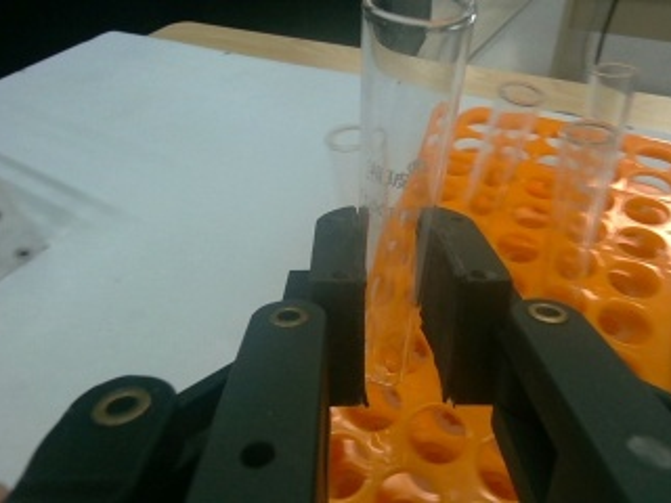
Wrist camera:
deeper of the point at <661, 445> and the point at <388, 254>: The point at <388, 254>.
the point at <177, 281> depth: 27 cm.
the point at <491, 225> depth estimate: 20 cm.
farther of the point at <78, 198> and the point at <487, 426>: The point at <78, 198>.
point-to-point distance the point at <177, 281>–the point at <487, 426>: 19 cm.
the point at <491, 225> to the point at <661, 445> dist: 16 cm.
camera-to-point at <74, 120> distance: 42 cm.
3D dist the point at <388, 254> to the point at <74, 120>: 44 cm.
